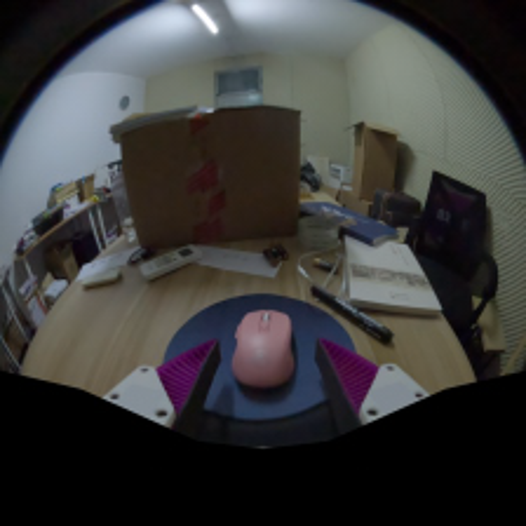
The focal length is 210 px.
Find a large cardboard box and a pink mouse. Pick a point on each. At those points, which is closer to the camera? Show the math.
Large cardboard box: at (231, 174), depth ≈ 41.0 cm
Pink mouse: at (264, 358), depth ≈ 18.0 cm
Depths: 18.0 < 41.0
Closer: pink mouse
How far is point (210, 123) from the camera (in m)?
0.344
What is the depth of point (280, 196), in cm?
45.0
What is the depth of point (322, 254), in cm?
42.6
